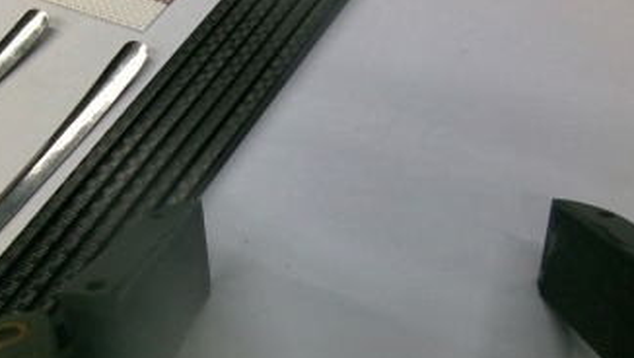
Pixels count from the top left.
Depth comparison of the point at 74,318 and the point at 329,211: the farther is the point at 329,211.
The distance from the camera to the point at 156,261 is 7 centimetres.
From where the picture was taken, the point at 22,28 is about 14 centimetres away.
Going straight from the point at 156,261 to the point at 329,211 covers 5 centimetres.
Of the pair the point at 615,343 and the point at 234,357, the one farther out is the point at 234,357.
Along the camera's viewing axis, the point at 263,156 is 12 centimetres out.
